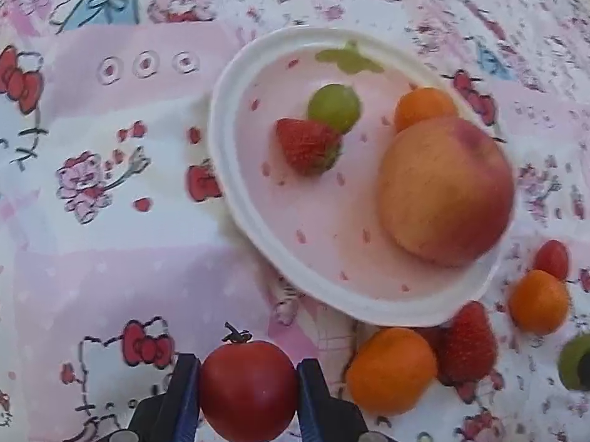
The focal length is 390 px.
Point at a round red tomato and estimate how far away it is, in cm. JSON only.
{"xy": [249, 384], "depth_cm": 10.5}
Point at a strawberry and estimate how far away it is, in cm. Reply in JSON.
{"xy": [311, 147], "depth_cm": 19.0}
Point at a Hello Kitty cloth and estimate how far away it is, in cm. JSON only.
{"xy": [16, 238], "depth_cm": 15.2}
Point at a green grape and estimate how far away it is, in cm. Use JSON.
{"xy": [336, 105], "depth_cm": 20.3}
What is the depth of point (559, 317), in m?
0.187
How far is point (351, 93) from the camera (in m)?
0.203
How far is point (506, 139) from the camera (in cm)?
24.3
